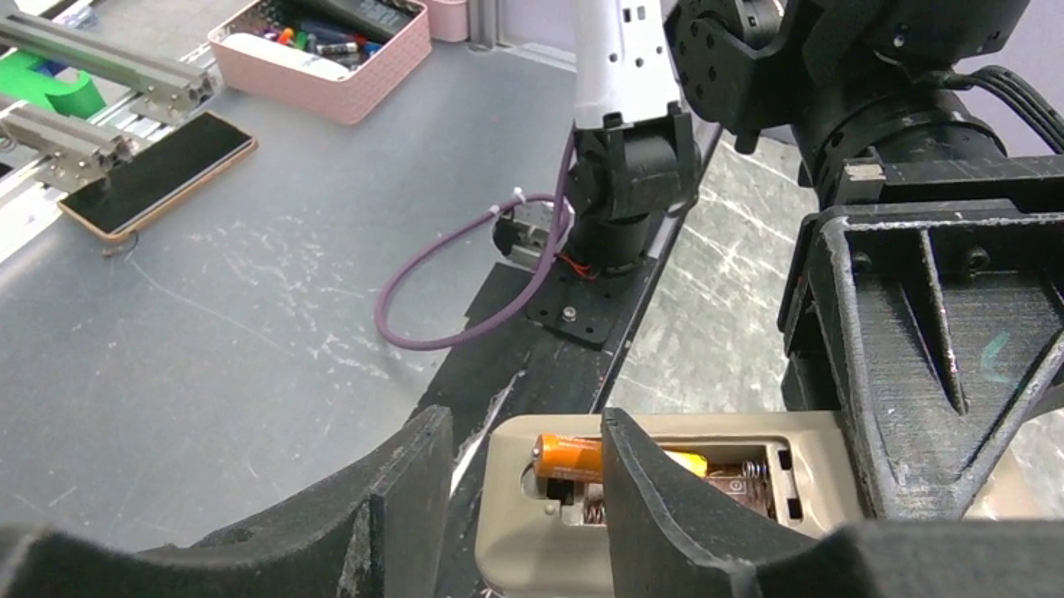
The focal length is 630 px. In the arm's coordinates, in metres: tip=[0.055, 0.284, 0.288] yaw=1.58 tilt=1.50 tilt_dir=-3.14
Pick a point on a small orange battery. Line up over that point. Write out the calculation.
Small orange battery: pixel (568, 458)
Going straight down, the gripper lands at: (521, 451)
Offset right in the image ≈ 0.011 m
Offset up in the image ≈ -0.008 m
Image right, in the arm's axes = (cos(yaw), sin(yaw)) = (cos(1.58), sin(1.58)) = (-0.009, 1.000)
Image up, in the arm's axes = (-sin(yaw), cos(yaw)) = (-1.000, -0.009)
Move = offset right × image right + offset up × image up = 0.011 × (-0.009, 1.000) + (-0.008) × (-1.000, -0.009) = (0.008, 0.011) m
Goal = tip + move = (0.055, 0.284) + (0.008, 0.011) = (0.063, 0.295) m
Distance to move = √(0.008² + 0.011²) = 0.014 m
Lined up to begin with (within 0.02 m)? 0.014 < 0.02, so yes
